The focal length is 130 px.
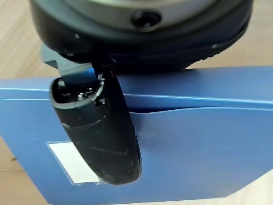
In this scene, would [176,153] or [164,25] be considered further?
[176,153]

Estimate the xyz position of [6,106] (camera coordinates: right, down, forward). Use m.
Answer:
(-0.098, 0.000, 0.096)

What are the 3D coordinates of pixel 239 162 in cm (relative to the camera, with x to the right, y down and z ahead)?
(10.3, 5.5, 12.8)

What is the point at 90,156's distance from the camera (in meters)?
0.068

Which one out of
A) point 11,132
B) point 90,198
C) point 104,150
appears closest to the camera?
point 104,150

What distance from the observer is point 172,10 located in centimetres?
3.9

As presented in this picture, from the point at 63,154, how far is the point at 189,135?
0.121 m

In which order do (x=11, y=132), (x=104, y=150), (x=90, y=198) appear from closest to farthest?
(x=104, y=150)
(x=11, y=132)
(x=90, y=198)

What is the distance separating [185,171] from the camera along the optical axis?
5.73 inches

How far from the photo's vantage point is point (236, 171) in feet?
0.463

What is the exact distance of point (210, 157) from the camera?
125 mm

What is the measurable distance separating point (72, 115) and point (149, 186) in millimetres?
161

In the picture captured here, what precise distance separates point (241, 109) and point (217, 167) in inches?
3.33

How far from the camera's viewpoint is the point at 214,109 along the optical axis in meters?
0.084

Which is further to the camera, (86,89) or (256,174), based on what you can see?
(256,174)

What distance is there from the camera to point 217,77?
97mm

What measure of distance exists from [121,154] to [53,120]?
0.216ft

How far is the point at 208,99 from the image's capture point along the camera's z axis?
0.083 m

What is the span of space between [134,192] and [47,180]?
0.377ft

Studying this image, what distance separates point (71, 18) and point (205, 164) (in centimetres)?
15.7

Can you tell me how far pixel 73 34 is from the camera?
0.147ft

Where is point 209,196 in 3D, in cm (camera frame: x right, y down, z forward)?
(10.8, 13.2, 19.1)

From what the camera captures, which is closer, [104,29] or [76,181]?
[104,29]
